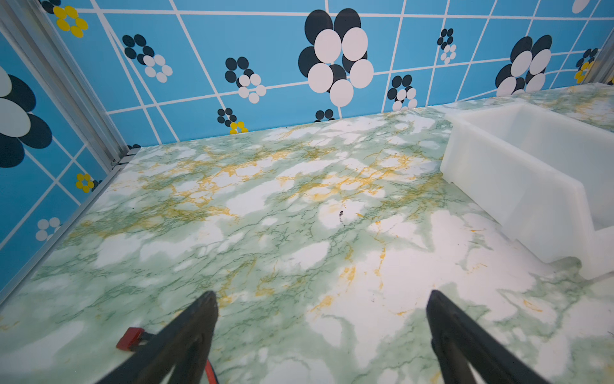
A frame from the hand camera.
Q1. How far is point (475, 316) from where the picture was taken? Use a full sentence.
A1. The distance between the lens and point (475, 316) is 16.9 centimetres.

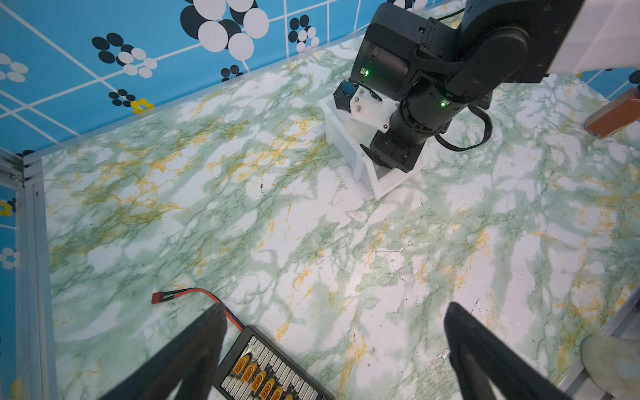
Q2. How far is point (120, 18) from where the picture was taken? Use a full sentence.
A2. The distance between the lens and point (120, 18) is 36.1 centimetres.

